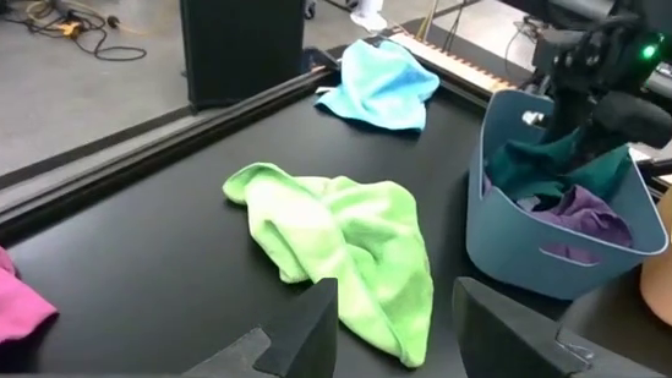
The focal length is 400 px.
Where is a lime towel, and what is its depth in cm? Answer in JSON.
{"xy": [334, 228], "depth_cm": 41.5}
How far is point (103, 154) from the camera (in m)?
1.634
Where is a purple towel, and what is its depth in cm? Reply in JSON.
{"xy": [582, 213], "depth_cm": 45.0}
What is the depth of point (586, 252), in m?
0.391
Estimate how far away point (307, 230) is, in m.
0.402
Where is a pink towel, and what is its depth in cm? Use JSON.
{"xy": [7, 310], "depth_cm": 30.8}
